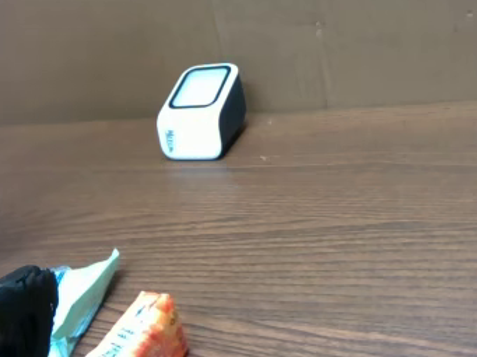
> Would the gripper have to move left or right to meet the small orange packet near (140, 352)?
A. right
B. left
B
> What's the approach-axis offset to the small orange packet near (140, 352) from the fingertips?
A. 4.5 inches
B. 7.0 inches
A
